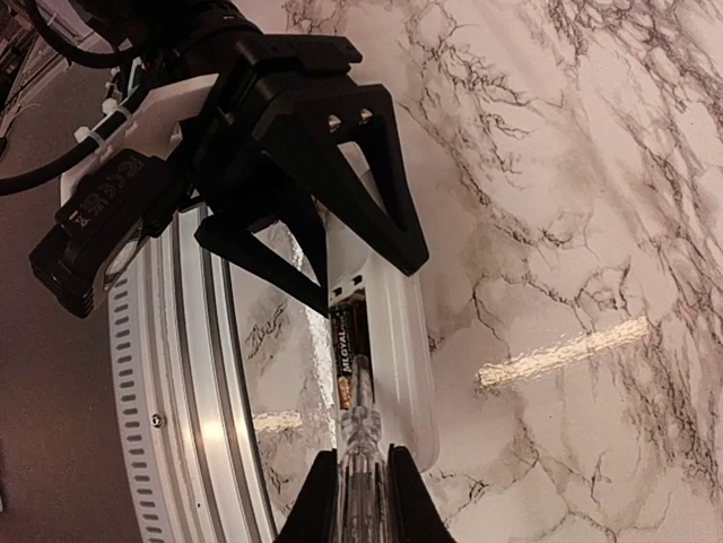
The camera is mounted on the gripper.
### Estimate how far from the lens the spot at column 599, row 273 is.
20 cm

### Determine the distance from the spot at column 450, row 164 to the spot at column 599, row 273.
12 cm

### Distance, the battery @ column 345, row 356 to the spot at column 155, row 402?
19 cm

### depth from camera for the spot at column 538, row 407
19 cm

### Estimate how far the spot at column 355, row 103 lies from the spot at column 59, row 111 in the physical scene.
54 cm

